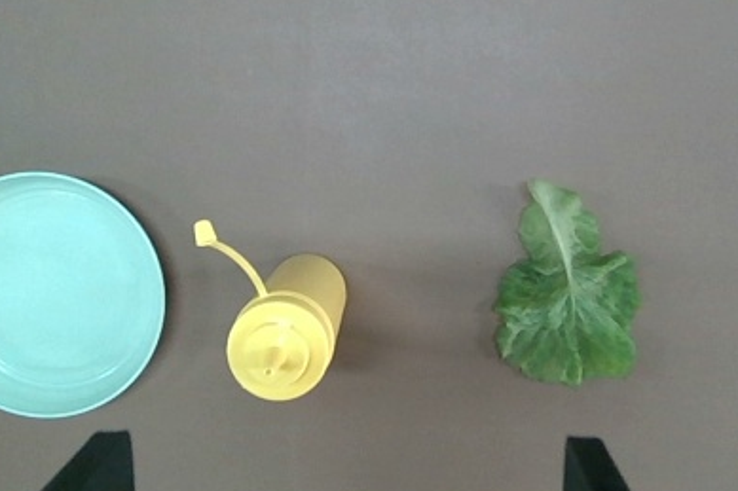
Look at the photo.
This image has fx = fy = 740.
Tip to tip, the leaf measures about 155mm.
The breadth of the leaf is about 109mm.
As the crow flies, the yellow bottle near (x=283, y=336) to the leaf near (x=566, y=304) is 249mm.
From the camera's viewpoint, the farther of the leaf and the yellow bottle is the leaf.
